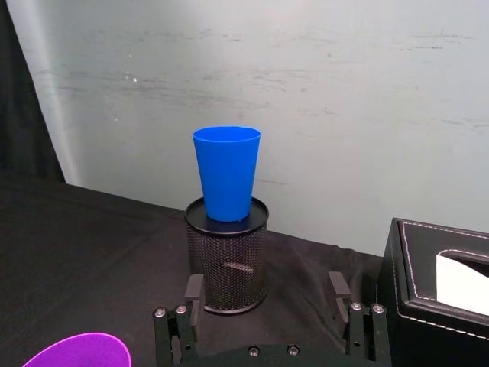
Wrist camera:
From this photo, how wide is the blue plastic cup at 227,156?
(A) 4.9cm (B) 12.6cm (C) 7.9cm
(A) 4.9cm
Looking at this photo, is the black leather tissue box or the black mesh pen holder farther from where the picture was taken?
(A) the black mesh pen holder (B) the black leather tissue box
(A) the black mesh pen holder
